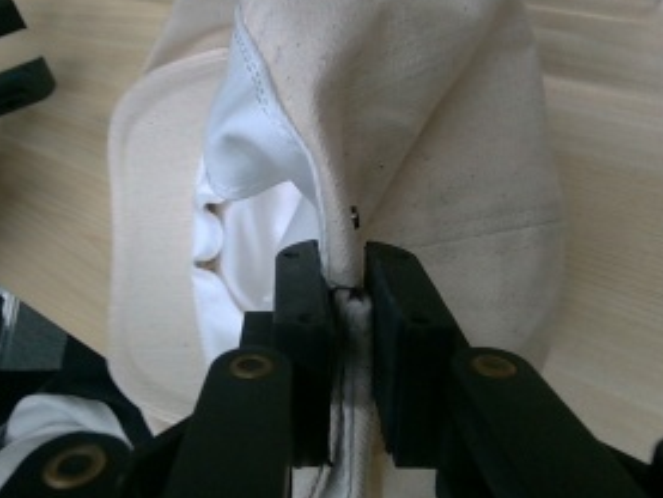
1. What is the true 3D distance from the spot at pixel [599, 92] to the spot at pixel [343, 475]?
A: 0.380 m
B: 0.174 m
C: 0.257 m
B
2. which of the spot at pixel [599, 92] and the spot at pixel [343, 475] does the camera see from farther away
A: the spot at pixel [343, 475]
B: the spot at pixel [599, 92]
B
3. Depth reading at the spot at pixel [365, 355]?
A: 0.063 m
B: 0.207 m
C: 0.094 m
D: 0.140 m
C
4. what depth is the spot at pixel [367, 489] at
A: 0.094 m
B: 0.974 m
C: 0.447 m
D: 0.205 m
A
5. Please compare the spot at pixel [113, 149] and the spot at pixel [369, 293] and say which is nearer to the camera.
A: the spot at pixel [369, 293]
B: the spot at pixel [113, 149]
A
6. How far away does the spot at pixel [582, 120] sit from the point where this was shot?
A: 0.201 m
B: 0.138 m
A
7. Checking: how far is the spot at pixel [369, 293] from the spot at pixel [365, 355]?
0.013 m
8. Roughly how far is the spot at pixel [582, 120] from the spot at pixel [367, 489] in the actual scene?
A: 0.016 m
B: 0.076 m
C: 0.166 m
D: 0.035 m
C
